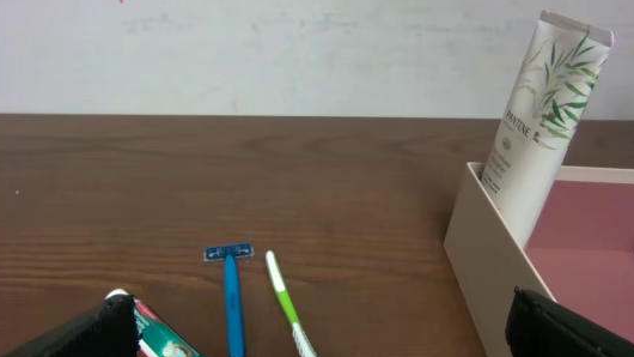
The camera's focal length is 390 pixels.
### Per the end effector's camera, does it need to go up or down to point at the tube at (571, 44)?
Direction: up.

### how far is the box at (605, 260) away from the gripper tips
[m]
Roughly 0.385 m.

### Is the tube at (571, 44) left or right of the robot hand?
right

### Measured only along the gripper's pointing direction, how far away from the fingertips is the tube at (571, 44) in m?
Close to 0.168 m.

